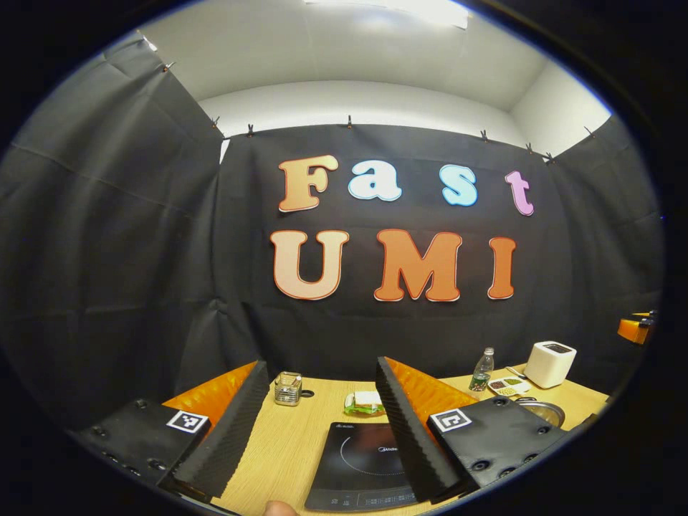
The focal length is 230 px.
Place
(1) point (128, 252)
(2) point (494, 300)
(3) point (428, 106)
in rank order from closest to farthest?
(1) point (128, 252) < (2) point (494, 300) < (3) point (428, 106)

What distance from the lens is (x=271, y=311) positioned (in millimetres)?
841

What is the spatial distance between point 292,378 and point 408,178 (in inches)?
38.84

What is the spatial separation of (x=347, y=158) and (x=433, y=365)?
1067 mm

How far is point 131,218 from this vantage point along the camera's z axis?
434 mm

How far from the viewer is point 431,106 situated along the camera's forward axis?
1066 millimetres

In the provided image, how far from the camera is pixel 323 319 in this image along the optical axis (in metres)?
0.82

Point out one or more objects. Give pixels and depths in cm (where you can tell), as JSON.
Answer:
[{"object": "black induction cooktop", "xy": [358, 462]}, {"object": "sandwich", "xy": [364, 403], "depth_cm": 52.2}, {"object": "glass", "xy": [288, 389]}]

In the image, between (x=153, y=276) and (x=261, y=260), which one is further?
(x=261, y=260)

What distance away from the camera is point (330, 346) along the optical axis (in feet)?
2.64

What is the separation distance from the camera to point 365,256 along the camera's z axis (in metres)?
0.85

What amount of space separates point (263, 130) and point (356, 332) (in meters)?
1.27

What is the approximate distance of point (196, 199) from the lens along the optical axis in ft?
2.51

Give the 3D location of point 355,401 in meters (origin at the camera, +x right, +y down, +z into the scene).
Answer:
(0.048, 0.470, 0.535)

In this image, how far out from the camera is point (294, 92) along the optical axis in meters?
1.11

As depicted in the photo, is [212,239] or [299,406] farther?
[212,239]

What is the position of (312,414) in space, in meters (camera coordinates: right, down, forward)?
(-0.074, 0.503, 0.494)

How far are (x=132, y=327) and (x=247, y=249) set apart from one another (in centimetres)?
59.7
